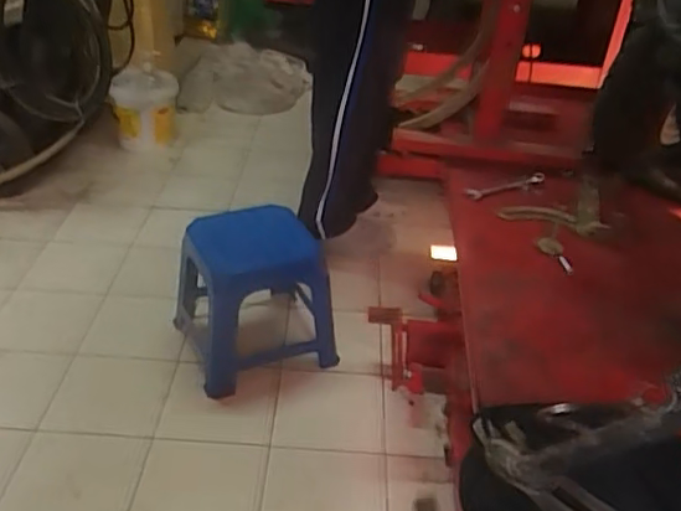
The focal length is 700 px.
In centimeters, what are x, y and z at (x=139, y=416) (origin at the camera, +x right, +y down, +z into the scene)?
(-35.0, 27.9, 121.8)

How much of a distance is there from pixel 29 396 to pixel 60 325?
0.180 metres

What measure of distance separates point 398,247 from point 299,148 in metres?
0.535

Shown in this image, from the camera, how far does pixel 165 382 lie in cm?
128.9

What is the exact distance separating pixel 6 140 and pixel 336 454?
1066 millimetres

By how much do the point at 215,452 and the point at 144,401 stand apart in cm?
17.4

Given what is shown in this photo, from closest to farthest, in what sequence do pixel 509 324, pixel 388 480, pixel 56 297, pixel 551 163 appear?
pixel 509 324 < pixel 551 163 < pixel 388 480 < pixel 56 297

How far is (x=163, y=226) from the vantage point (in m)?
1.680

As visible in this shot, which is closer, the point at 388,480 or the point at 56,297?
the point at 388,480

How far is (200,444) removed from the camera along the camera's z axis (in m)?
1.175

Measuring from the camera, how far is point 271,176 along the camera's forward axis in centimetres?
192.2

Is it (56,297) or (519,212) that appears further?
(56,297)

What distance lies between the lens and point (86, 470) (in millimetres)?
1111

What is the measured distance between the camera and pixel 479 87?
1002mm

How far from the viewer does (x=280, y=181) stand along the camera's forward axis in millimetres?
1923

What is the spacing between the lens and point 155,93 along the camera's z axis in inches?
72.60

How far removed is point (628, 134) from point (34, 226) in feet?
4.347

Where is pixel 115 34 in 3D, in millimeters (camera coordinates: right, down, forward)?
(-586, -577, 1826)

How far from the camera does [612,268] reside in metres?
0.858

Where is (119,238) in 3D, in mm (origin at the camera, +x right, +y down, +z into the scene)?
(-520, -39, 1650)

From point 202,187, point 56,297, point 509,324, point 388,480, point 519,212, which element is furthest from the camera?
point 202,187

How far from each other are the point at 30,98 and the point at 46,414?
0.736 meters

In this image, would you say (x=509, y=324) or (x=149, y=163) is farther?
(x=149, y=163)
